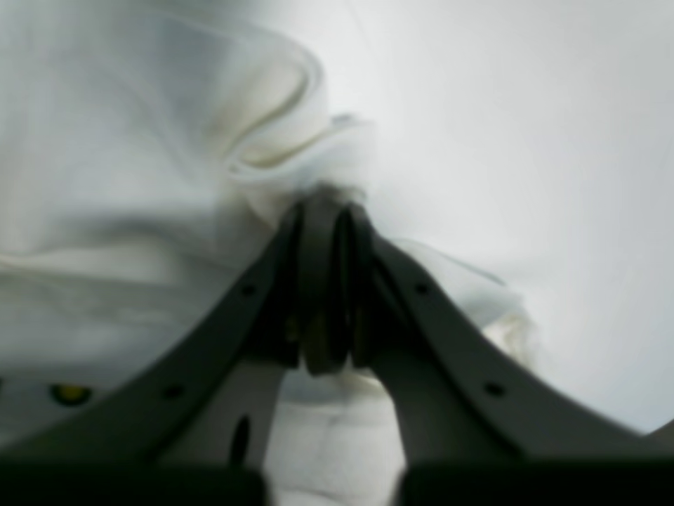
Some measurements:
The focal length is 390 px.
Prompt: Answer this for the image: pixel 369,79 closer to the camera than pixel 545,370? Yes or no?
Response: yes

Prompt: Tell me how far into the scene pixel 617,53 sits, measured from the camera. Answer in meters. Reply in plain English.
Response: It's roughly 0.122 metres from the lens.

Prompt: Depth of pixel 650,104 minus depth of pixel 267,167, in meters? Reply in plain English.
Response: by 0.021 metres

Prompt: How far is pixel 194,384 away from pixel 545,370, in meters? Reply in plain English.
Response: That's roughly 0.199 metres.

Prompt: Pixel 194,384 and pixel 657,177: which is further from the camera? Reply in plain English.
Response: That would be pixel 657,177.

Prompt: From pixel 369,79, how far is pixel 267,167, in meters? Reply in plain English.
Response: My estimate is 0.039 metres.

